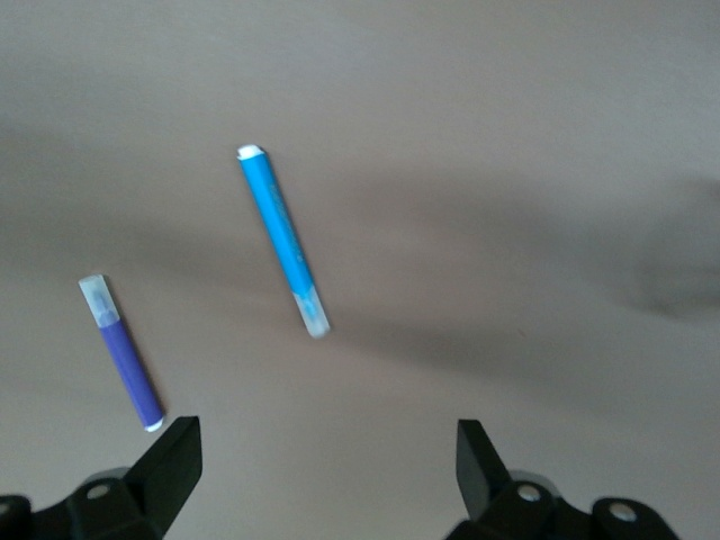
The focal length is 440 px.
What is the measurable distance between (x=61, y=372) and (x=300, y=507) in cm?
22.7

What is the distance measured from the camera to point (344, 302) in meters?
0.304

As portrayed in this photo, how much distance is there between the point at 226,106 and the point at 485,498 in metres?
0.243

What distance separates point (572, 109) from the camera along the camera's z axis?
9.84 inches

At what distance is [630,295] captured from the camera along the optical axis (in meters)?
0.291

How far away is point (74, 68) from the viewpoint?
0.254m

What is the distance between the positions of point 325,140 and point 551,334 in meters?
0.203

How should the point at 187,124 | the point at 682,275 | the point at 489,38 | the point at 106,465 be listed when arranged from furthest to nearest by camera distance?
the point at 106,465 > the point at 682,275 > the point at 187,124 > the point at 489,38

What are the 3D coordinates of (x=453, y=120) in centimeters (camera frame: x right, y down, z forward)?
(5.4, -8.9, 25.6)

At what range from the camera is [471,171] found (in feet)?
0.873

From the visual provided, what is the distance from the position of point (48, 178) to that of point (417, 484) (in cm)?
35.6

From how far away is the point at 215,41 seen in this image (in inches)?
9.66

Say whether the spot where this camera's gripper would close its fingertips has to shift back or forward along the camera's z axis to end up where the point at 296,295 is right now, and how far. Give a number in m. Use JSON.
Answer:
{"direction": "forward", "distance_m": 0.130}

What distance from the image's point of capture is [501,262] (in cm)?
28.7

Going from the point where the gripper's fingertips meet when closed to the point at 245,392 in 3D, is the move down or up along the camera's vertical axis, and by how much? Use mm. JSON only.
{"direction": "down", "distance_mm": 33}

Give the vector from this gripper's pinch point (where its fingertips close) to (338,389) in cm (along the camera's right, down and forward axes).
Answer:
(-0.8, 3.0, 16.8)

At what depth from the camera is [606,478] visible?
1.155 feet

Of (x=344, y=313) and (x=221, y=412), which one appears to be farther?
(x=221, y=412)

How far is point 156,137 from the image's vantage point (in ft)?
0.876

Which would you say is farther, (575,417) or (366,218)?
(575,417)

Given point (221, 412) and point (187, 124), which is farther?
point (221, 412)

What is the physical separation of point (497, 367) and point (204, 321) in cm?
21.6

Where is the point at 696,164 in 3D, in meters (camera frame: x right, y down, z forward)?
(0.200, -0.064, 0.258)

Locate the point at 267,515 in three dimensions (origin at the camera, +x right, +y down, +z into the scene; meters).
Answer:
(-0.086, 0.218, 0.386)

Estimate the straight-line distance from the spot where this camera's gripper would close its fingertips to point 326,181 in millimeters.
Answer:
160

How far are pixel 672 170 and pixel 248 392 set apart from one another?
32.5cm

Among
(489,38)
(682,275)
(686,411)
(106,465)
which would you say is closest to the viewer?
(489,38)
